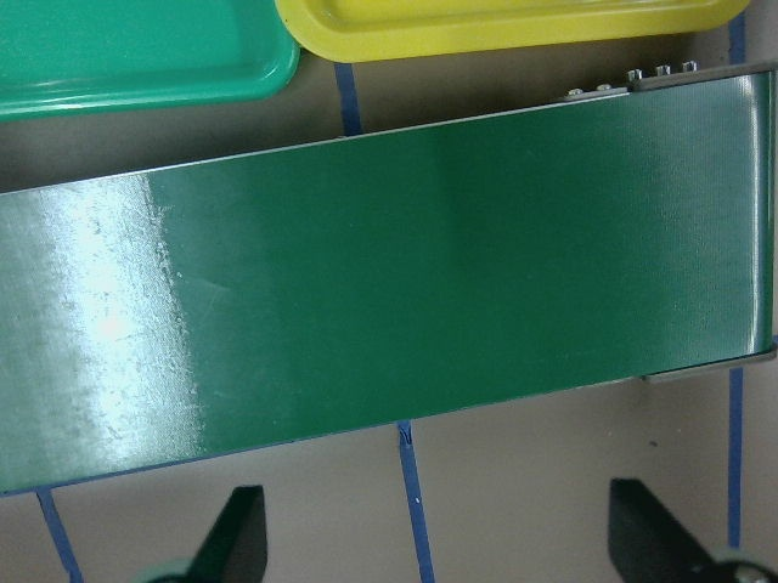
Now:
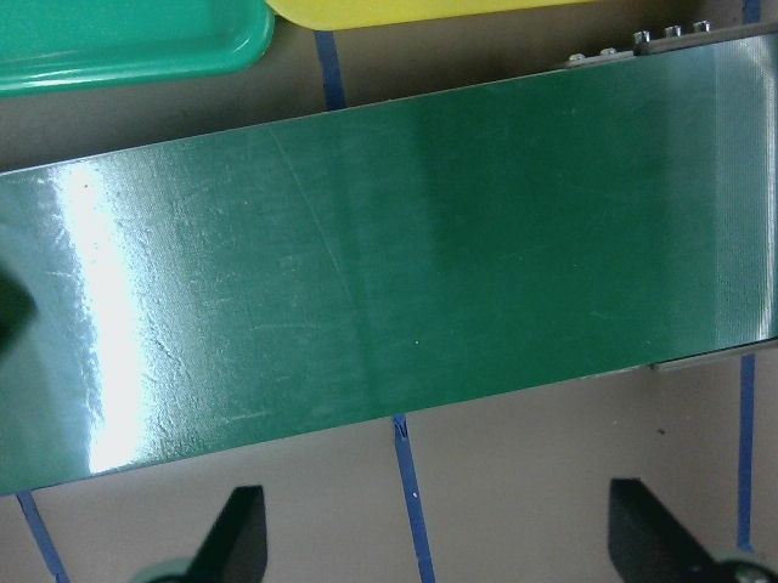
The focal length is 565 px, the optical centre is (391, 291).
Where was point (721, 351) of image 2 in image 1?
[708, 365]
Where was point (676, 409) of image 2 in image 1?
[668, 422]
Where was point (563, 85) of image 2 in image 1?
[563, 117]
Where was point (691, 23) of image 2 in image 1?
[680, 63]
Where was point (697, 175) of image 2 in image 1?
[685, 200]
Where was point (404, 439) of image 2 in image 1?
[408, 446]
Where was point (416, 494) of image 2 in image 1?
[418, 500]
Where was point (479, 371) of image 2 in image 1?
[482, 378]
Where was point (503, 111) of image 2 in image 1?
[508, 139]
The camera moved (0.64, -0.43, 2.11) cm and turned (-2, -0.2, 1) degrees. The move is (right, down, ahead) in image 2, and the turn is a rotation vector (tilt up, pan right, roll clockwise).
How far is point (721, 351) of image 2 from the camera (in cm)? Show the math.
Same point in image 1: (708, 365)
Lens distortion: small
Without the rotation = (708, 365) rotated by (2, 0.2, -1) degrees = (710, 340)
Disparity in x = 710 - 721 = -11 px
Pixels from centre = 710 - 391 = 319 px
Depth = (focal length * move right - pixels from centre * move ahead) / disparity = (565 * 0.64 - 319 * 2.11) / (-11) = (361.6 - 673.09) / (-11) = -311.49 / (-11) = 28.3 cm
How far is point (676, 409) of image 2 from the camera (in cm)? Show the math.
Same point in image 1: (668, 422)
Lens distortion: small
Without the rotation = (668, 422) rotated by (2, 0.2, -1) degrees = (670, 397)
Disparity in y = 397 - 409 = -12 px
Pixels from centre = 397 - 291 = 106 px
Depth = (focal length * move down - pixels from centre * move ahead) / disparity = (565 * (-0.43) - 106 * 2.11) / (-12) = (-242.95 - 223.66) / (-12) = -466.61 / (-12) = 38.9 cm
